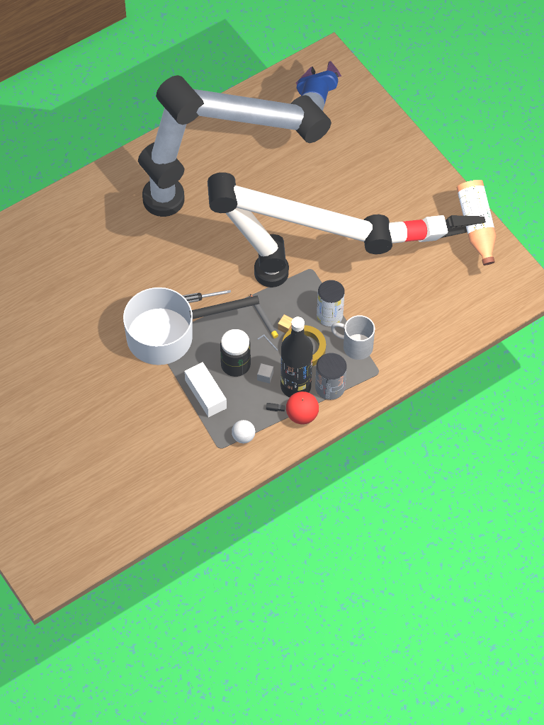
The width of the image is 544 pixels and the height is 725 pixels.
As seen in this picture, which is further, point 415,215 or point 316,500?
point 316,500

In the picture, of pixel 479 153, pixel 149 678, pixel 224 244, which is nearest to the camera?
pixel 224 244

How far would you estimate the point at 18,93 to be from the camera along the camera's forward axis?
21.652 feet

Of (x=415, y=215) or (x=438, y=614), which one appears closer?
(x=415, y=215)

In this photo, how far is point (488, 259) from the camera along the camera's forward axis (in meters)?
5.04

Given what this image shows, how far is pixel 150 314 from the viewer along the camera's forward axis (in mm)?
5121

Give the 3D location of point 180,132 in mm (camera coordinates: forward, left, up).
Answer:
(5042, 227, 570)

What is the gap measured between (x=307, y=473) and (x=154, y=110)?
1.39 metres

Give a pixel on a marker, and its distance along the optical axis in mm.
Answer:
(265,320), 5101 mm

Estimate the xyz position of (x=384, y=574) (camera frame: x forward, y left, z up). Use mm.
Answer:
(5761, -317, -600)

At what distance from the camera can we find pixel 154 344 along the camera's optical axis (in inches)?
199.86

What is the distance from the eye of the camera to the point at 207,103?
4.99 metres

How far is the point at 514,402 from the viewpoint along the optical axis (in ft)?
19.82

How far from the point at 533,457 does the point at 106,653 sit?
1.37 m

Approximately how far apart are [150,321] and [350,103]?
2.812 ft

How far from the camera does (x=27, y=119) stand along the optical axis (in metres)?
6.55

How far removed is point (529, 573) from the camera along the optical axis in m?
5.76

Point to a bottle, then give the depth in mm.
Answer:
(296, 360), 4845 mm

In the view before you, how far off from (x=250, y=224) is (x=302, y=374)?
1.276 feet
